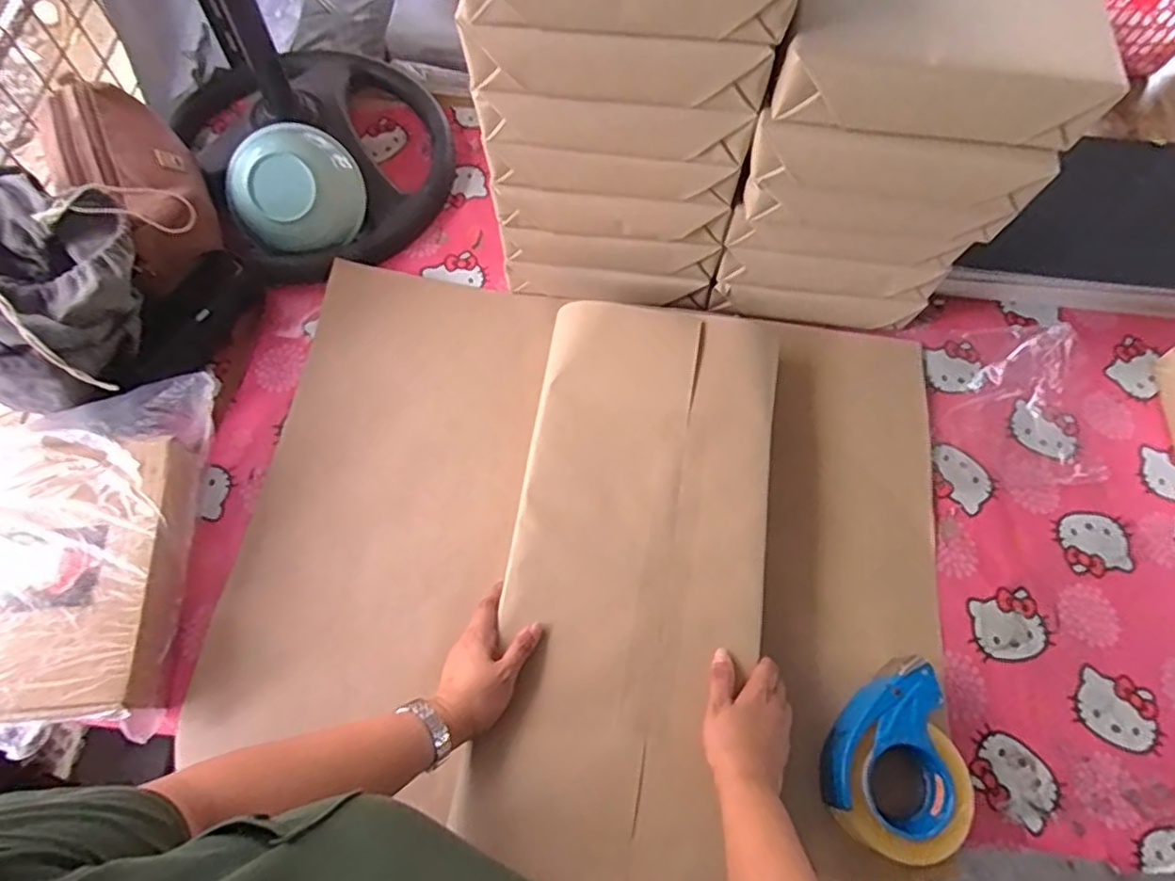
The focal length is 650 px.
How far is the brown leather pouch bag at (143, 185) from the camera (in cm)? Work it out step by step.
Endpoints: (52, 90), (197, 262)
True span: about 26.7 cm
Span in the image = sqrt((197 - 52)^2 + (262 - 90)^2) = 225 px
Distance = focal length * true span / span in the image = 650 * 26.7 / 225 = 77.1 cm
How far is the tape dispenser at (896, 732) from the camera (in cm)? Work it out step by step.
Endpoints: (911, 658), (911, 867)
True span: about 20.2 cm
Span in the image = 867 - 658 = 209 px
Distance = focal length * true span / span in the image = 650 * 20.2 / 209 = 62.8 cm
